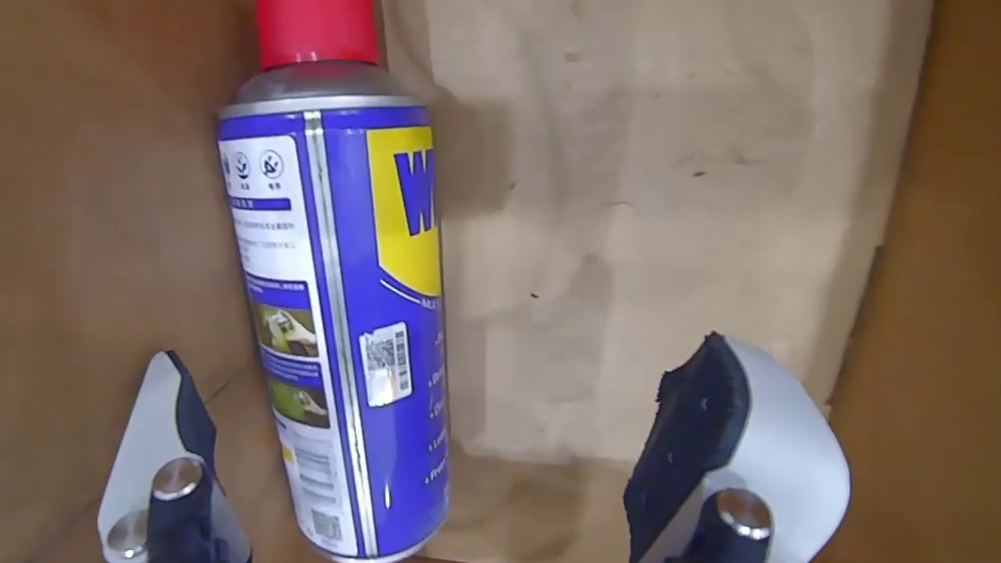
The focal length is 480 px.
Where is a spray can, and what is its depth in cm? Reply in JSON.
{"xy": [324, 151], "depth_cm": 12.0}
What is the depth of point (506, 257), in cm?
18.5
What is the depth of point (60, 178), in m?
0.095
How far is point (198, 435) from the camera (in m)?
0.100
